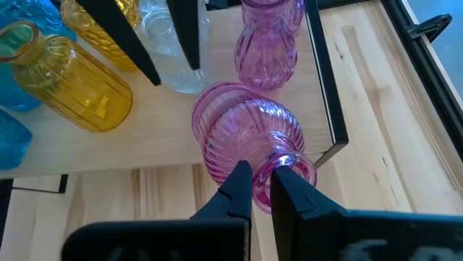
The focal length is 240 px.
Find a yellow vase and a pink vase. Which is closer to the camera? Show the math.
Yellow vase: at (58, 72), depth ≈ 18.6 cm
Pink vase: at (247, 129), depth ≈ 12.4 cm
Depths: 12.4 < 18.6
Closer: pink vase
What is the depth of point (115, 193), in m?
0.382
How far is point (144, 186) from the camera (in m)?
0.382
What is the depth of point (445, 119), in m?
0.370
